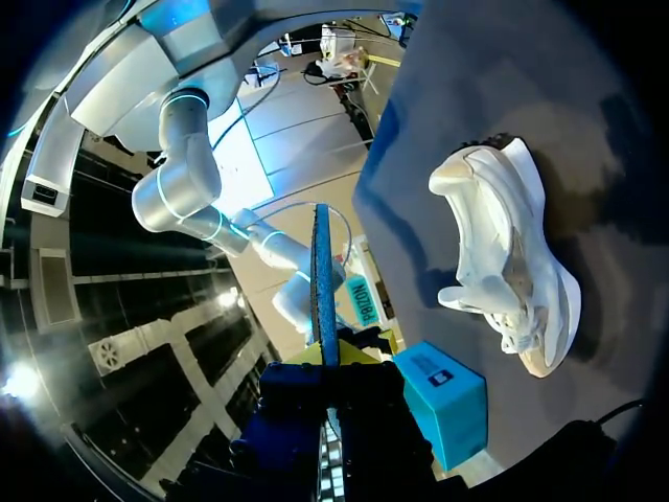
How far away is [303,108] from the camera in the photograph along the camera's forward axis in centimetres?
212.8

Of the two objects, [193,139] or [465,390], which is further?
[465,390]

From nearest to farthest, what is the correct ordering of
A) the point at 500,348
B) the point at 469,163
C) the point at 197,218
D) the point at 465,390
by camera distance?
the point at 469,163
the point at 500,348
the point at 465,390
the point at 197,218

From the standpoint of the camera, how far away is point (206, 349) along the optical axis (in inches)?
175.67

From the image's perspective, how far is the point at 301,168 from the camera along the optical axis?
6.868 feet

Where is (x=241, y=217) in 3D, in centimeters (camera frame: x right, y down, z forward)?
(-27.3, -11.9, 62.0)

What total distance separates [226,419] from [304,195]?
5.51 meters

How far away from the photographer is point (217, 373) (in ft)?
14.61

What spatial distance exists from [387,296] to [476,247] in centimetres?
165.1

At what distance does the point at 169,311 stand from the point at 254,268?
343.0 cm

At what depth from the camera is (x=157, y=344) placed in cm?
313.1

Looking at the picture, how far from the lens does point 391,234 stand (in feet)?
2.27

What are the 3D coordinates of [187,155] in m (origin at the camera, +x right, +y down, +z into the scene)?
(-0.254, -0.177, 0.296)

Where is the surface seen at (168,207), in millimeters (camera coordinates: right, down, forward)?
(-291, -87, 307)

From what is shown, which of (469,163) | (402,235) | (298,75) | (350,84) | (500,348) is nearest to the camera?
(469,163)

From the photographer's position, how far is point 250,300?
2217 mm

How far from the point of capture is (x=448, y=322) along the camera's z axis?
1.589 ft

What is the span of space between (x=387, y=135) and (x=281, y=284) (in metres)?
2.01

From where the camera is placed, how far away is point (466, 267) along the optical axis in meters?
0.21

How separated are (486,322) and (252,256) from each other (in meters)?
2.14

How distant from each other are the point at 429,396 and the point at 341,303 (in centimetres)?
199.7

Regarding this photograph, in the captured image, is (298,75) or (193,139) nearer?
(193,139)

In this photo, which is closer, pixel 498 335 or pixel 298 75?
pixel 498 335
